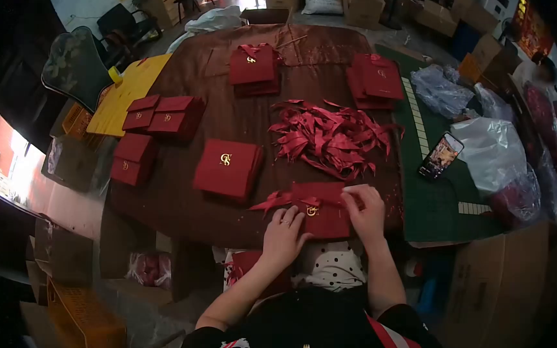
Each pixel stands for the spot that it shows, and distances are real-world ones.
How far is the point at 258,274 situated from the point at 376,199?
11.11 inches

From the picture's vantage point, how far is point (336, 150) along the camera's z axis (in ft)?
1.663

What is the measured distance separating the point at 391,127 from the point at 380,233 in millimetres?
363

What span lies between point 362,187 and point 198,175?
1.303ft

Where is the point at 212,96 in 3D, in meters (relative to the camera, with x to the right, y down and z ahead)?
(-0.234, -0.274, 0.635)

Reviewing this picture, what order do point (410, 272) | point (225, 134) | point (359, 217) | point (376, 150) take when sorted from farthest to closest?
point (410, 272) → point (225, 134) → point (376, 150) → point (359, 217)

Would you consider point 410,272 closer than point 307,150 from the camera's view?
No

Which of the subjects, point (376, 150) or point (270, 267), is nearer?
point (270, 267)

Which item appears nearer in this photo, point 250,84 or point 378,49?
point 250,84

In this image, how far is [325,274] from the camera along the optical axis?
1.617 ft

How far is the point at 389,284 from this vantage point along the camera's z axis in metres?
0.327

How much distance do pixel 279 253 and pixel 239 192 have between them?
185 millimetres

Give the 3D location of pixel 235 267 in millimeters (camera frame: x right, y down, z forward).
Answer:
(-119, 256, 492)

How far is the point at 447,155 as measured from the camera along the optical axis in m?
0.386

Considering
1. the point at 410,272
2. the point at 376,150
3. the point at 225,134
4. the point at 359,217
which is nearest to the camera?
the point at 359,217

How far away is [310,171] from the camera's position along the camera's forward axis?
1.691 ft

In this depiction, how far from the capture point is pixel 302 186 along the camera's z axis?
0.499m

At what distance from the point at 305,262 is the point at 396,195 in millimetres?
325

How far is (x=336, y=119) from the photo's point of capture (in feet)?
1.736

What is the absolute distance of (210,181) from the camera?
487 mm

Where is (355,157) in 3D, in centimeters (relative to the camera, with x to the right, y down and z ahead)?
(20.1, -4.3, 49.5)

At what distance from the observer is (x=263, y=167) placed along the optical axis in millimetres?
532

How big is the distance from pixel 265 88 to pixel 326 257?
1.843 ft
